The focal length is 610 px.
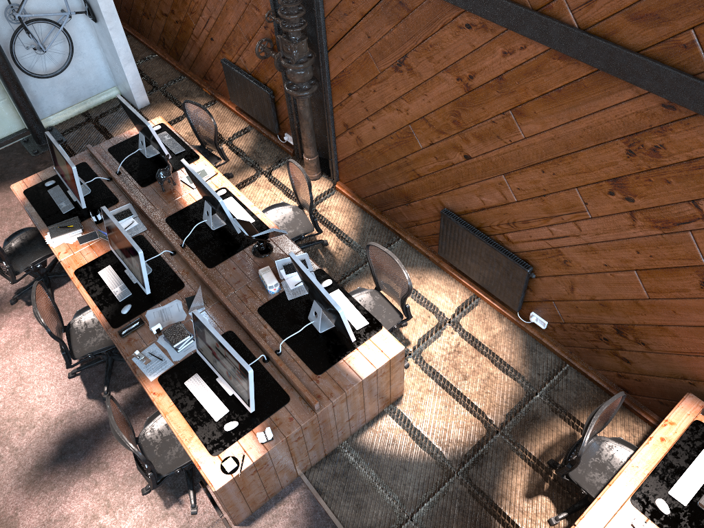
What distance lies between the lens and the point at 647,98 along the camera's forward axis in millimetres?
3530

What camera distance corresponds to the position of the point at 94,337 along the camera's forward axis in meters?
5.31

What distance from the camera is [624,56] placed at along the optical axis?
344cm

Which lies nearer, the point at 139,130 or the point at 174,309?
the point at 174,309

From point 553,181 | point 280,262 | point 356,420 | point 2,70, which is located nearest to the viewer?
point 553,181

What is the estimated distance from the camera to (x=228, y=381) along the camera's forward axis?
14.6 feet

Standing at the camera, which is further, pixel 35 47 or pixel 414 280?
pixel 35 47

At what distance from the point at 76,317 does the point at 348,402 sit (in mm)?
2609

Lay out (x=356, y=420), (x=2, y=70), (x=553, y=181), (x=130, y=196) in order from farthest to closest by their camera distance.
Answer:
1. (x=2, y=70)
2. (x=130, y=196)
3. (x=356, y=420)
4. (x=553, y=181)

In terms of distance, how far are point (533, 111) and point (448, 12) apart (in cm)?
94

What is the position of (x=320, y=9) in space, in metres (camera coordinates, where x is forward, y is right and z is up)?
(5.45, -0.29, 2.27)

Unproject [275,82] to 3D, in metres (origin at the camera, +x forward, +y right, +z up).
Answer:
(6.92, -0.87, 2.06)

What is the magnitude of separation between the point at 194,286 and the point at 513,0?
3339 mm

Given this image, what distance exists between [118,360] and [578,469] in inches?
158

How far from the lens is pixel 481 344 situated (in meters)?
5.61

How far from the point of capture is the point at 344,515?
468cm

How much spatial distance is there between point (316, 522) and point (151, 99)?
6.23 metres

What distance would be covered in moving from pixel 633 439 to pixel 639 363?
2.17 ft

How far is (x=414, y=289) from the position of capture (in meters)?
6.07

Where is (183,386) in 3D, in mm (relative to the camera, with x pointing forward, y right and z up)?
(4629, -1276, -932)

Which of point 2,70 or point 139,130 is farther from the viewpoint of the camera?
point 2,70

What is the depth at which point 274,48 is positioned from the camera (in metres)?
6.52

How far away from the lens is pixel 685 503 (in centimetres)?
387
